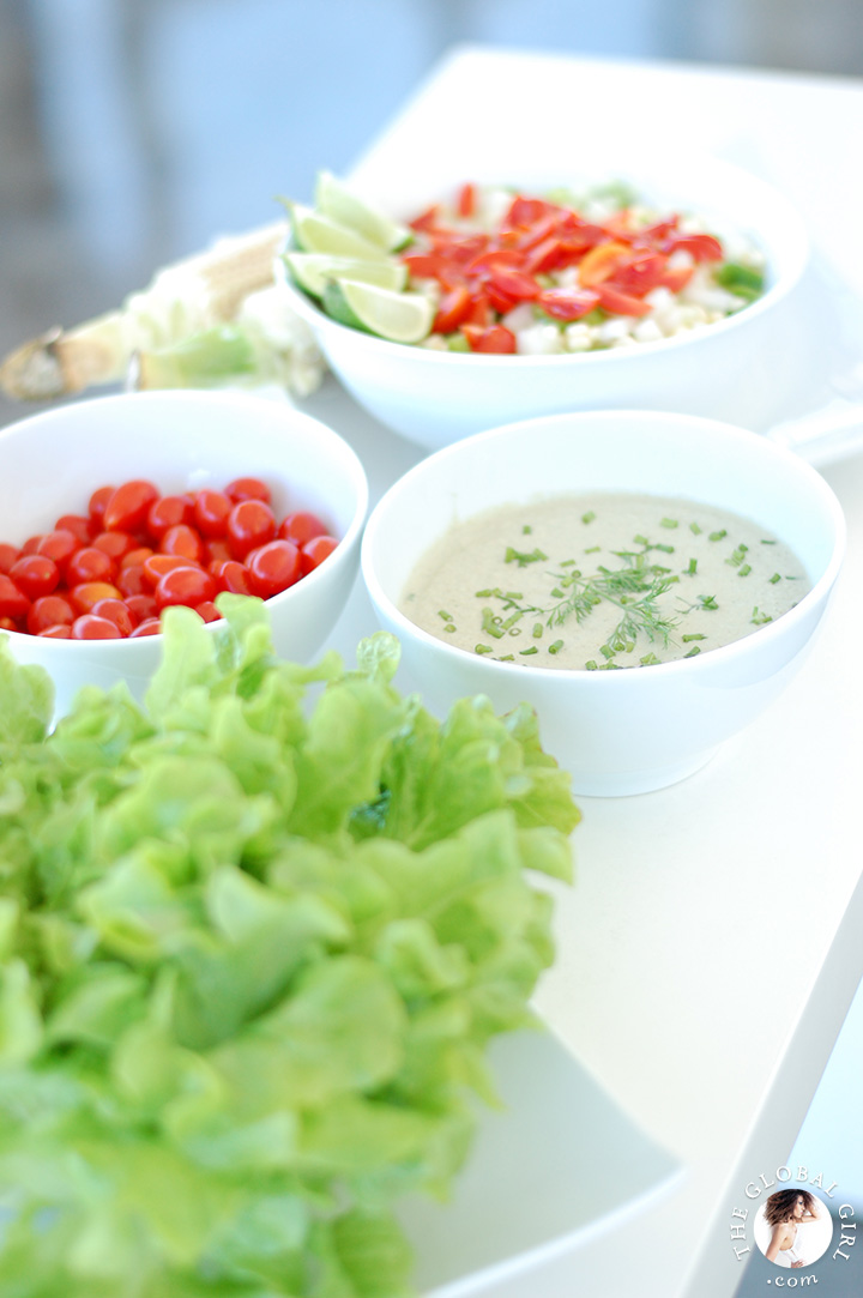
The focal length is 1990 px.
Determine whether the white bowl of creamy dressing at 619,668 or the large white bowl of corn salad at 550,295 is closer to the camera. Reply in plain English.
Answer: It looks like the white bowl of creamy dressing is nearer.
Which is the more faraway one, the creamy beige dressing at 602,583 or the lime wedge at 342,269? Reply in plain English.
Answer: The farther one is the lime wedge.
what depth is the white porcelain bowl at 592,375 at
Answer in centimetres. Reply in plain English.
Answer: The depth is 85.5 cm.
Range to the spot at 525,566 (centimetres)? Reply in plain English.
Answer: That's 80.6 cm.
